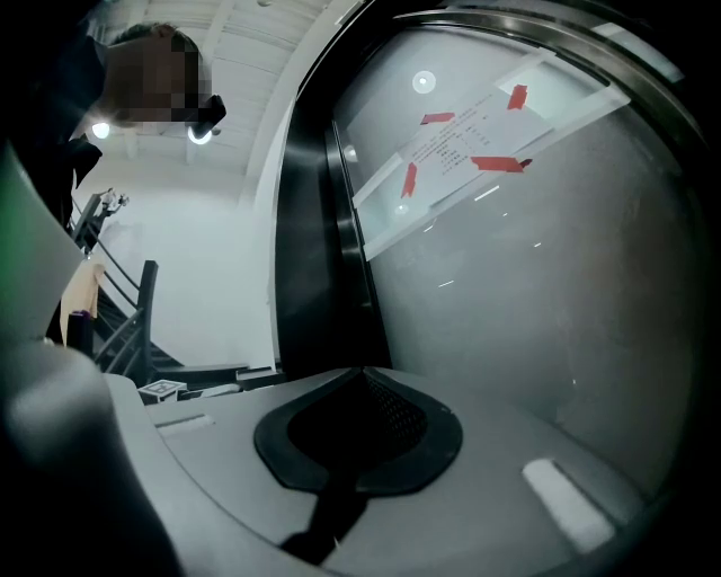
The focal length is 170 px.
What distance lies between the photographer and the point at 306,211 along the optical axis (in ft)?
1.74

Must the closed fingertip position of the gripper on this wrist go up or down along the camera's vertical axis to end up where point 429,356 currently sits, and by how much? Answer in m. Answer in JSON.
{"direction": "down", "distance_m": 0.102}

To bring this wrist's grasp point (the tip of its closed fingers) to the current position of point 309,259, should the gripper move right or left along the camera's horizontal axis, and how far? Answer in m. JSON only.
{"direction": "left", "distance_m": 0.144}

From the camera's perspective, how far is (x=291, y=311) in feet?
1.27

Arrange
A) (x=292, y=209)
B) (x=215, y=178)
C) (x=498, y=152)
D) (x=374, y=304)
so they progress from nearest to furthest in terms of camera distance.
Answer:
(x=498, y=152) → (x=374, y=304) → (x=292, y=209) → (x=215, y=178)

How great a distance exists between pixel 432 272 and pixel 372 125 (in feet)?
1.91

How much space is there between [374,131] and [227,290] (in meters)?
3.59

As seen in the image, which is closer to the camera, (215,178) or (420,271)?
(420,271)

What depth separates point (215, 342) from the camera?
239.6 cm

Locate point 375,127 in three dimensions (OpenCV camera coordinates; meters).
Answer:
(0.047, -0.538, 0.477)

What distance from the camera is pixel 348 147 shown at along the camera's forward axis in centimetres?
60.4

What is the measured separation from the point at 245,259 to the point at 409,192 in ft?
12.45

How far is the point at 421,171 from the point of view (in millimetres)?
345

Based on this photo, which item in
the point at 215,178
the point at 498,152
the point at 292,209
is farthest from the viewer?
the point at 215,178

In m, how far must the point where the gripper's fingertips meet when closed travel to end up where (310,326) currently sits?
0.33

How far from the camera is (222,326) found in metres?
2.54

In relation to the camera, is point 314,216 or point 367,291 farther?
point 314,216

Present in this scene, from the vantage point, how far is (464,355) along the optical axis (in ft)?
0.87

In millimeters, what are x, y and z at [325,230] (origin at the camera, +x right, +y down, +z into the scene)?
(-124, -169, 548)

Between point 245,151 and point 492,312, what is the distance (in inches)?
231.37

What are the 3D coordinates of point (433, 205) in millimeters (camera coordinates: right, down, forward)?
(149, -159, 327)

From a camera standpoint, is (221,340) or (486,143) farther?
(221,340)

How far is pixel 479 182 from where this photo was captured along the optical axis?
9.86 inches

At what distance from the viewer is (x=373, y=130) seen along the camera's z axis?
1.593 feet

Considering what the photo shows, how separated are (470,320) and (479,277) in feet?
0.25

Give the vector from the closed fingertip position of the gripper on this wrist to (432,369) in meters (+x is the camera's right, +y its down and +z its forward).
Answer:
(0.150, 0.127, 0.206)

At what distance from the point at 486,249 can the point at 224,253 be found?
163.32 inches
